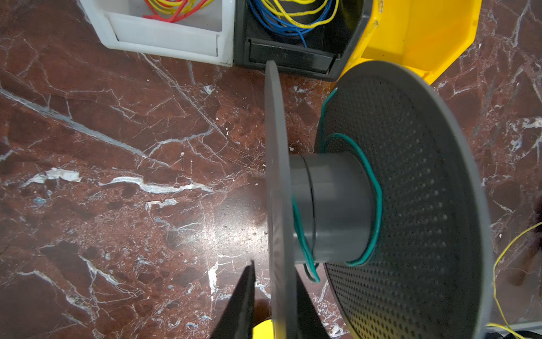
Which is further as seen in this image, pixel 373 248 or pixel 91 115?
pixel 91 115

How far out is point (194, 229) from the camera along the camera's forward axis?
247 millimetres

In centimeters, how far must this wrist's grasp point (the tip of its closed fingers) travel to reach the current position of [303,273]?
21.9

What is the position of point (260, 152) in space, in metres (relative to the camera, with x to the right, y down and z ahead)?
(-0.012, -0.020, 0.249)

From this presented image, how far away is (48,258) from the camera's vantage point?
220mm

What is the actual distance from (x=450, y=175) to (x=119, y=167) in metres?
0.285

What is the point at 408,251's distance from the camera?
88 mm

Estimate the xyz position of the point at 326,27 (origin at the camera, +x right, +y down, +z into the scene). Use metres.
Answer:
(0.070, -0.164, 0.235)

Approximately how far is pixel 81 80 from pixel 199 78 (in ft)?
0.396

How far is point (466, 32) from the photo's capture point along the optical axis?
0.197 meters

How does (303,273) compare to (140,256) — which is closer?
(140,256)

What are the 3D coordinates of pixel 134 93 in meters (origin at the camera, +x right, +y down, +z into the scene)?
(-0.152, -0.080, 0.214)

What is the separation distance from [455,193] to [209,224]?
0.241 meters

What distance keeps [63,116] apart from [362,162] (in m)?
0.298

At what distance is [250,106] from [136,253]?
0.730 feet

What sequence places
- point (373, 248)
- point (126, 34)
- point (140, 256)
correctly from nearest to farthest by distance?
point (373, 248) < point (126, 34) < point (140, 256)

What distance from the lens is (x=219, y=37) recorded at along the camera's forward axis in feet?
0.592

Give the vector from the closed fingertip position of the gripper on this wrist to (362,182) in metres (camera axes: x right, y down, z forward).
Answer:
(0.057, -0.043, 0.022)

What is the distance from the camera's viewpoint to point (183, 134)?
0.229 m

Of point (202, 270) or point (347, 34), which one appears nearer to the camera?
point (347, 34)

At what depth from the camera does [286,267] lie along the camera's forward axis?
0.060 m

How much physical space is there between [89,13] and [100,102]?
81 mm

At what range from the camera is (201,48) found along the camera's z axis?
0.189 metres

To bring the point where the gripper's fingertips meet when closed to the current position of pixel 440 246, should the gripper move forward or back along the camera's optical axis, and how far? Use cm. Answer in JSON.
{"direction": "back", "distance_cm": 2.2}

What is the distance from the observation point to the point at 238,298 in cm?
7.2

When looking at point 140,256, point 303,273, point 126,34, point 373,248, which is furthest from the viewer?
point 303,273

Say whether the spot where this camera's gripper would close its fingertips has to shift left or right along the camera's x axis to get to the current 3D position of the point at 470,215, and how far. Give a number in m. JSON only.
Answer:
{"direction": "right", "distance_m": 0.067}
